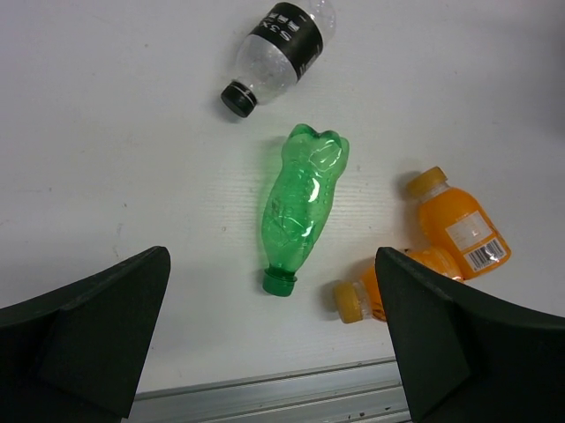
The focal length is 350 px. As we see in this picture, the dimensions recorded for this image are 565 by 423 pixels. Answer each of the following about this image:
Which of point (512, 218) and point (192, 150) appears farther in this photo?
point (512, 218)

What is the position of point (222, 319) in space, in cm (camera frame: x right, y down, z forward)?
(-6.0, 9.8, 32.6)

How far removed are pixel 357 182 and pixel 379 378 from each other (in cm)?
21.2

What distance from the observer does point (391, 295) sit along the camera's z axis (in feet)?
0.42

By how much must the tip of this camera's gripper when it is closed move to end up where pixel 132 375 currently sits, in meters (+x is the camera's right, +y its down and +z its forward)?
(-0.046, 0.038, -0.034)

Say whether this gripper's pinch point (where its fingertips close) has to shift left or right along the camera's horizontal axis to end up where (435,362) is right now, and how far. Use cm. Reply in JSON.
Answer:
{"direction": "right", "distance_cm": 4.6}

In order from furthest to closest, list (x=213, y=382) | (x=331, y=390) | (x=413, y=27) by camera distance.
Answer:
(x=413, y=27), (x=331, y=390), (x=213, y=382)

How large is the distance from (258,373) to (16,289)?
0.733 ft

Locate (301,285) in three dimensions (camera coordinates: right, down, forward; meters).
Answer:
(0.017, 0.070, 0.349)

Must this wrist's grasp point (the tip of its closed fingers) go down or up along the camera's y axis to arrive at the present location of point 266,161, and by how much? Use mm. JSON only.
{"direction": "up", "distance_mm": 71}

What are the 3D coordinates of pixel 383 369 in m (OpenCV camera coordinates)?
(0.106, 0.166, 0.369)

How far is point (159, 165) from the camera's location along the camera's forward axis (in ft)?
1.04

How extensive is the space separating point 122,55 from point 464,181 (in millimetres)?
391

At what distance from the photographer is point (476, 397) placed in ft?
0.24

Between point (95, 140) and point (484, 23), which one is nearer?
point (95, 140)

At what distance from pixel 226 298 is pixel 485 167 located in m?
0.34

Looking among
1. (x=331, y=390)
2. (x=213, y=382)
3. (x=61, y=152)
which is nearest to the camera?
(x=61, y=152)

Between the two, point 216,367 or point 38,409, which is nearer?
point 38,409

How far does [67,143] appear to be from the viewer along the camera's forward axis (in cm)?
29.8

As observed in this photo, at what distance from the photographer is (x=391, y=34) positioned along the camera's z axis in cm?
39.2

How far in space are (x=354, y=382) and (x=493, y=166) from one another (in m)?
0.31

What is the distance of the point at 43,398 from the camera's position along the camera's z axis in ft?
0.25

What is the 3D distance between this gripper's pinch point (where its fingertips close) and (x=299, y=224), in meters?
0.15

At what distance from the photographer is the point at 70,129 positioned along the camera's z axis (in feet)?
0.98

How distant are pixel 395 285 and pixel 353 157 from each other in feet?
0.87

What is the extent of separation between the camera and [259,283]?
1.105 feet

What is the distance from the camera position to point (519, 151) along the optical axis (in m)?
0.43
